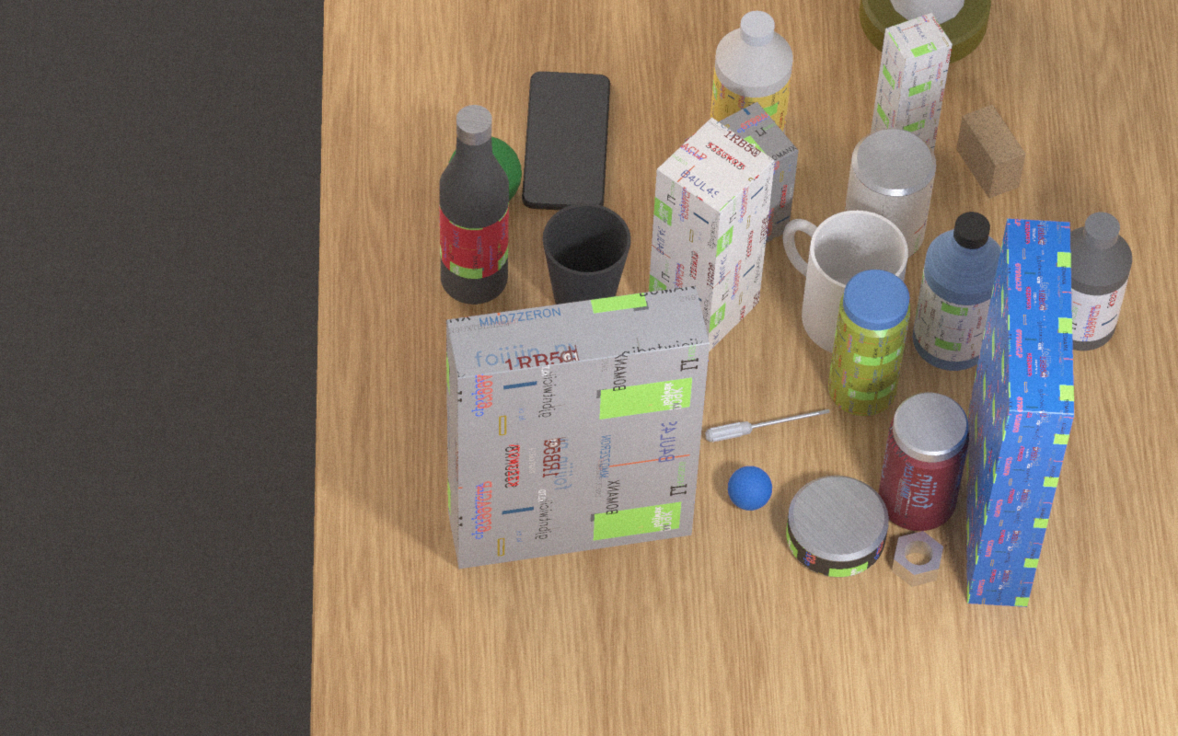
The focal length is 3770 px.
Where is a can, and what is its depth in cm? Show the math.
Position in the image: (894, 180)
Edges: (848, 183), (930, 197)
Apparent size = sqrt((930 - 848)^2 + (197 - 183)^2) = 83 px
Actual size ≈ 7.2 cm
Depth = focal length * actual size / apparent size = 3770 * 7.2 / 83 = 327.0 cm
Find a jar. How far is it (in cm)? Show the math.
Position in the image: (924, 461)
Edges: (885, 454), (962, 469)
Apparent size = sqrt((962 - 885)^2 + (469 - 454)^2) = 78 px
Actual size ≈ 6.6 cm
Depth = focal length * actual size / apparent size = 3770 * 6.6 / 78 = 319.0 cm
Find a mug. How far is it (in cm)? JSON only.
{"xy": [841, 259], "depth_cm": 333.6}
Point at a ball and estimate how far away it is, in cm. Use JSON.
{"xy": [749, 488], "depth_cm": 320.0}
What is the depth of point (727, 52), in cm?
335.3
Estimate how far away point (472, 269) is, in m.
3.294
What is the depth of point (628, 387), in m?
3.001
